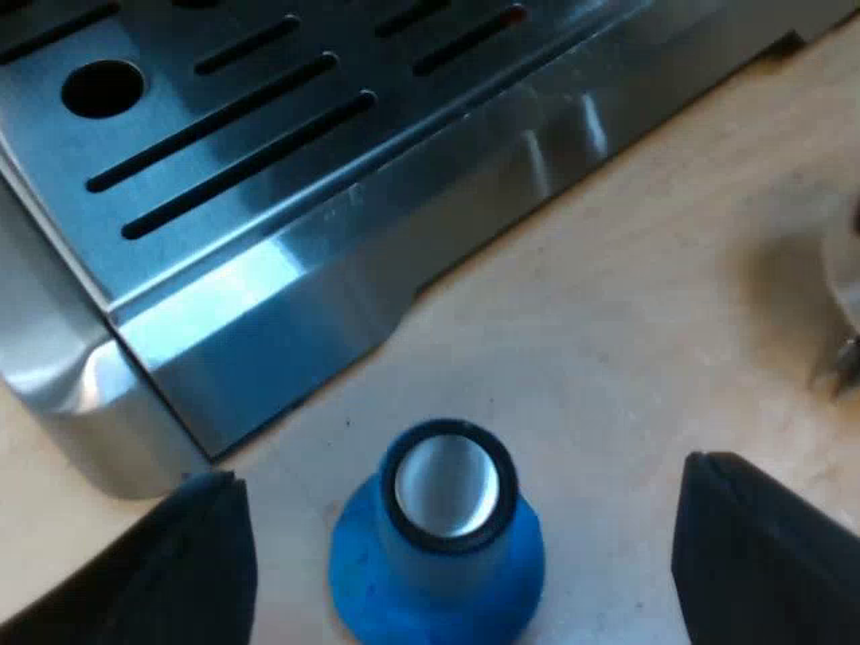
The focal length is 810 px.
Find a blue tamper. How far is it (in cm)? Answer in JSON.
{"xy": [437, 561], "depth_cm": 13.6}
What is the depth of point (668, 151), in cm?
26.7
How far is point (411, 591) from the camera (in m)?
0.168
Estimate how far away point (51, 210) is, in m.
0.176
